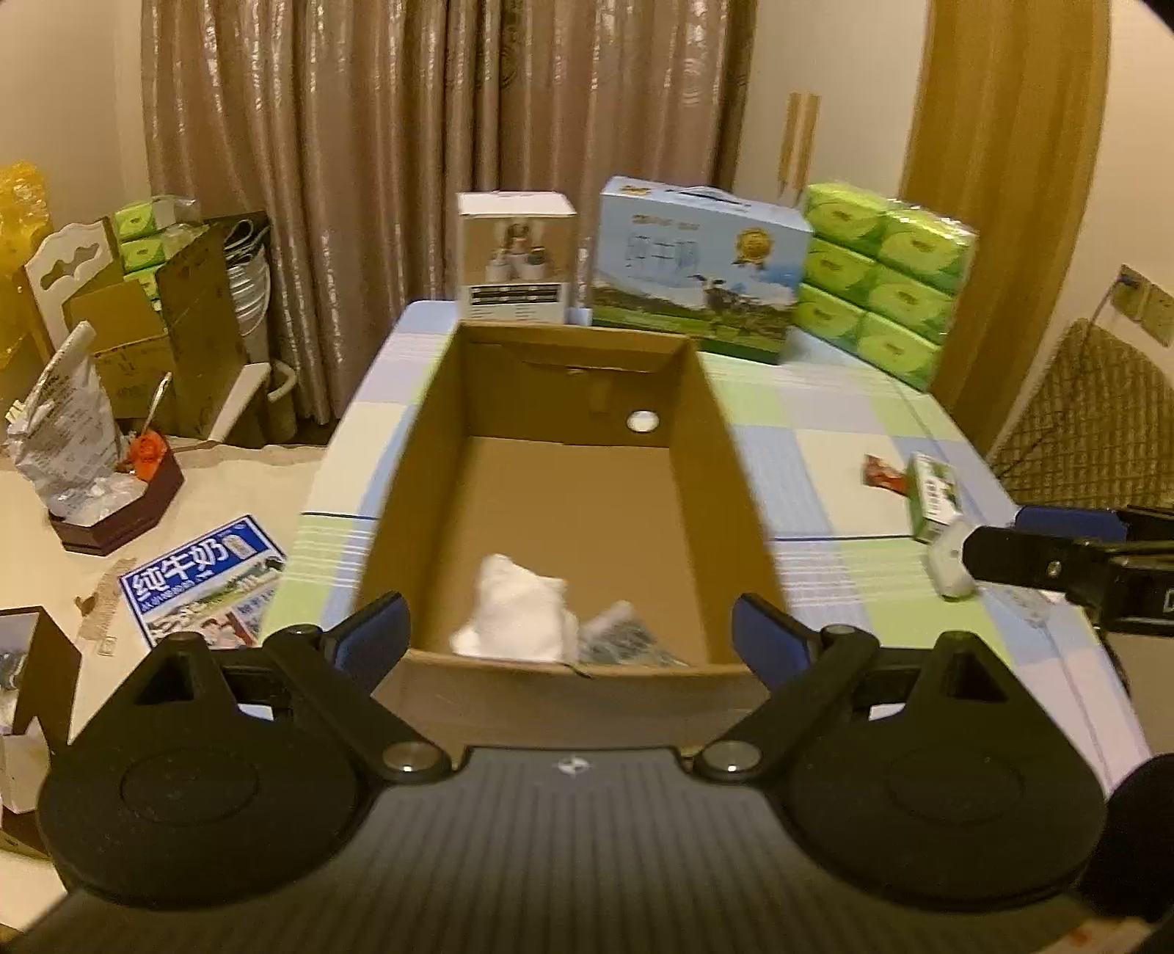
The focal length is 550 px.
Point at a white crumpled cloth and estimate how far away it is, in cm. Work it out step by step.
Location: (516, 610)
Opposite edges: (474, 602), (577, 644)
Size in pixels = √((577 - 474)² + (644 - 602)²) = 111 px
Physical size ≈ 7.2 cm
Depth = focal length × physical size / size in pixels = 550 × 7.2 / 111 = 35.7 cm
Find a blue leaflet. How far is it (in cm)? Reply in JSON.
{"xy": [205, 580], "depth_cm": 56.4}
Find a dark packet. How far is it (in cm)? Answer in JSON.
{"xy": [624, 646], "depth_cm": 34.7}
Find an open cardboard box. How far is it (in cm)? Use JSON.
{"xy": [410, 470], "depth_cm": 34.1}
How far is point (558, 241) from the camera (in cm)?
61.3
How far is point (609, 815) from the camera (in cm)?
5.1
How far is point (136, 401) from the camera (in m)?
0.860
